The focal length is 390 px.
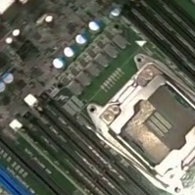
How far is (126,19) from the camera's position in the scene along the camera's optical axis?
0.319 meters

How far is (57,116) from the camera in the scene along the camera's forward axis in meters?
0.313

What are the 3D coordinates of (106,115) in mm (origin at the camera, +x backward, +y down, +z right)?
(-308, 14, 7)

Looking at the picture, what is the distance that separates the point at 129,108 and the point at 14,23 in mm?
117

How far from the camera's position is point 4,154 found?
0.311 meters

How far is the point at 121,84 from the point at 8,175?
0.115 meters

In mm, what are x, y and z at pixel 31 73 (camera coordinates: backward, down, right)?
(-315, -20, -53)

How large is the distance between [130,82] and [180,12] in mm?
71

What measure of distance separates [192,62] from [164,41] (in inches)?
1.12

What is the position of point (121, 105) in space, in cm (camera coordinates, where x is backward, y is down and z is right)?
(-30.8, 0.6, 1.9)

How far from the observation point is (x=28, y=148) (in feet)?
1.022

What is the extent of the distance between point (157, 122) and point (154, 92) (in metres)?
0.025

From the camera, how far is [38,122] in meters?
0.309

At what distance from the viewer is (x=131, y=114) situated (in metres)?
0.308

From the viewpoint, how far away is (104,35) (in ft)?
1.042

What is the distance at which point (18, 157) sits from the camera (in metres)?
0.302

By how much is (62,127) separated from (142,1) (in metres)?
0.122

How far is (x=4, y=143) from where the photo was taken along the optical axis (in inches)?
11.88
